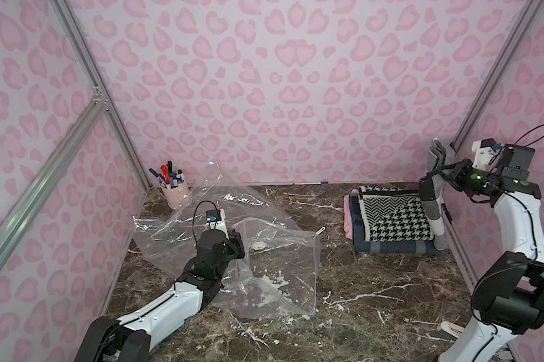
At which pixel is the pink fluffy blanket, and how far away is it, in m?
(347, 223), 1.071 m
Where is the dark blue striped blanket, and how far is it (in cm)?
(359, 233), 102.3 cm
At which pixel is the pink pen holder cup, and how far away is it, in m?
(180, 197), 1.102 m
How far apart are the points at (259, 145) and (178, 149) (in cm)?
30.5
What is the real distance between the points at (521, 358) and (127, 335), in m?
1.023
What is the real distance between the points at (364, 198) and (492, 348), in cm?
57.9
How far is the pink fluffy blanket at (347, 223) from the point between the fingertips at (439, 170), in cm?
33.5
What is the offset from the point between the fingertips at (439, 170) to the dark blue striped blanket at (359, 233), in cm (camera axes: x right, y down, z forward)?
-19.2, 19.6, 14.4
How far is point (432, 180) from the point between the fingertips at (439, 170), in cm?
7.8
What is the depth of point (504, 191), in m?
0.622
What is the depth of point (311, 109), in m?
1.032
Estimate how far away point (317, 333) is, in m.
0.864
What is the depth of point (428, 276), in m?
0.972
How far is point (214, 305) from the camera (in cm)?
91.6
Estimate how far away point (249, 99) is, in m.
1.005
